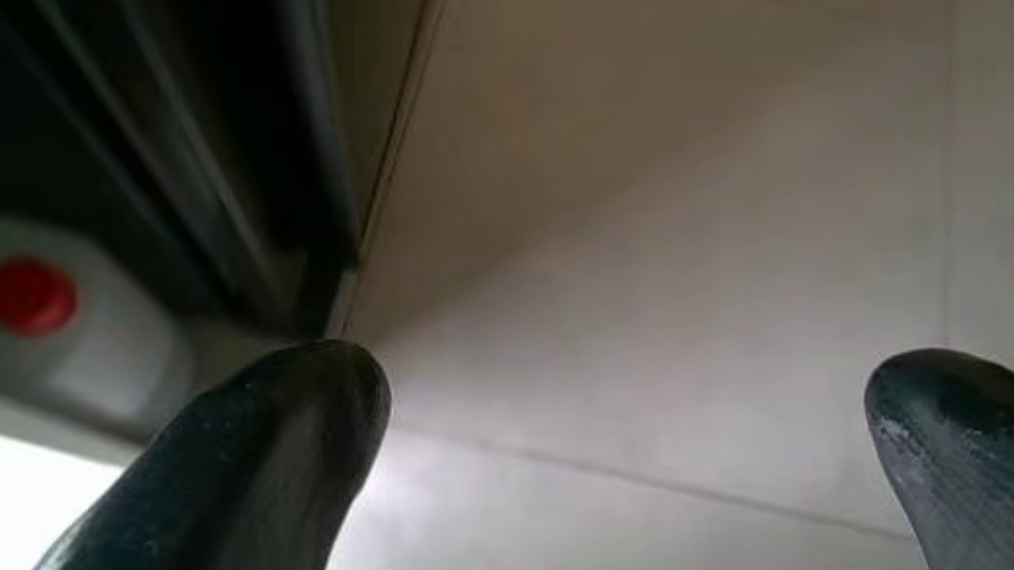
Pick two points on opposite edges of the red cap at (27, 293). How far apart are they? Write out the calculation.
Physical size ≈ 4.4 cm
Edge pixels: (27, 257), (27, 335)
Apparent size = 335 − 257 = 78 px
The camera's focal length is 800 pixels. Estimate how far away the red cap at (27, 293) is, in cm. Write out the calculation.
Distance from the camera = focal length × physical size / apparent size = 800 × 4.4 / 78 = 45.1 cm
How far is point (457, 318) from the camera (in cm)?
75.4
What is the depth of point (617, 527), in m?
0.69
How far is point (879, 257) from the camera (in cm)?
83.7
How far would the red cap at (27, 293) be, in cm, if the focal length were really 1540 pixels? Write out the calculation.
Distance from the camera = focal length × physical size / apparent size = 1540 × 4.4 / 78 = 86.9 cm
